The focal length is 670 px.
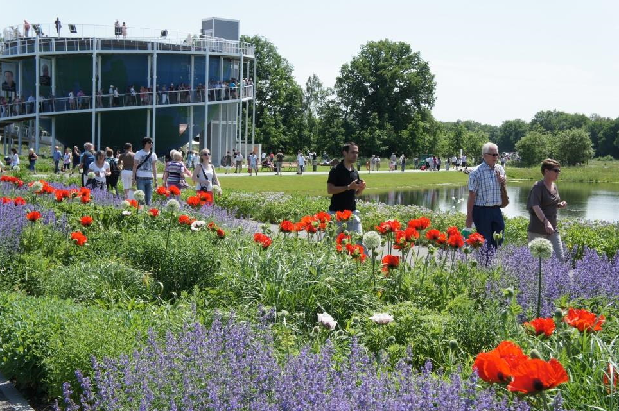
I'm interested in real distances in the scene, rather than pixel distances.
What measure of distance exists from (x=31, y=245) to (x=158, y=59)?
39553mm

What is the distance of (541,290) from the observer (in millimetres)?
5860

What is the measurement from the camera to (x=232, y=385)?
324 cm

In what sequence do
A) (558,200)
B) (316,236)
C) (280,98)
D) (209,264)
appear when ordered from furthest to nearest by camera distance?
(280,98) → (316,236) → (558,200) → (209,264)

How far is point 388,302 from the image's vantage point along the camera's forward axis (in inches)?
218

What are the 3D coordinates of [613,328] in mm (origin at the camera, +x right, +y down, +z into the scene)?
(2013, 816, 4435)

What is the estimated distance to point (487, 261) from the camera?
7235 millimetres

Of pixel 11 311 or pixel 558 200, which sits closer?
pixel 11 311

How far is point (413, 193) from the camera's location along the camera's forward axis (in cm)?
3458

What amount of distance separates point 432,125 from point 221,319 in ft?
214

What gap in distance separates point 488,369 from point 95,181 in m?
13.6

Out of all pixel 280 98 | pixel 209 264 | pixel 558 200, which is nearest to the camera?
pixel 209 264

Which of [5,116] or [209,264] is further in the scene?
[5,116]

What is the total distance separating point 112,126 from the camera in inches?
1804

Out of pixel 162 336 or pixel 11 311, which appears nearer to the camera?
pixel 162 336

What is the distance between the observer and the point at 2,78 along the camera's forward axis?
158 feet

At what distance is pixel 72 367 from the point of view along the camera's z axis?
4.39m

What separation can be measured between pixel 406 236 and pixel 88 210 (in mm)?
5653

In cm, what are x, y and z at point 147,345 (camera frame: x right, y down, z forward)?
(-100, 87, 415)

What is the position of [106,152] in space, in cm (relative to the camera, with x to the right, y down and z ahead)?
(-758, -197, 2517)

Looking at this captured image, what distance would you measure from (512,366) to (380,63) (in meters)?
65.9

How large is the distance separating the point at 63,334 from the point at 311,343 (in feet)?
5.88

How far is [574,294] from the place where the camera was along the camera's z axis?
5.90 meters
